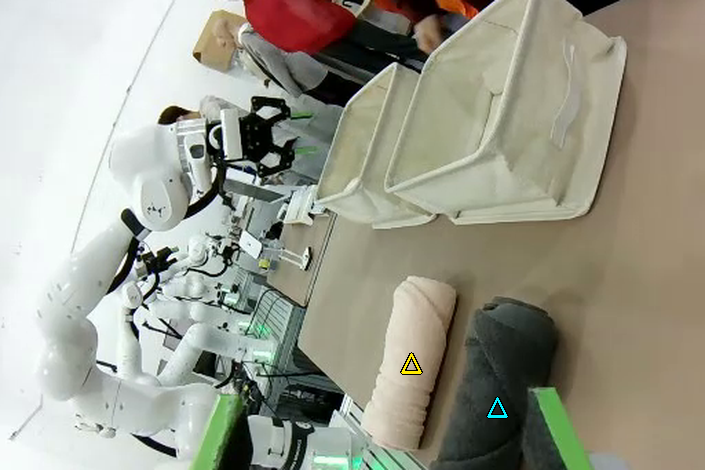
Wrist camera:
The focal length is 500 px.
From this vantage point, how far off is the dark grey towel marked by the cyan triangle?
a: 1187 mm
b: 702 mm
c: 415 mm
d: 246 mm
c

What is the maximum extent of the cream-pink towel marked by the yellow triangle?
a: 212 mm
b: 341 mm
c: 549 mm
a

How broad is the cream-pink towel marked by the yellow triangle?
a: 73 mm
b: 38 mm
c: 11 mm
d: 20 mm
a

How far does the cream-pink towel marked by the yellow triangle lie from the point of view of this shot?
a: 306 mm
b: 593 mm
b

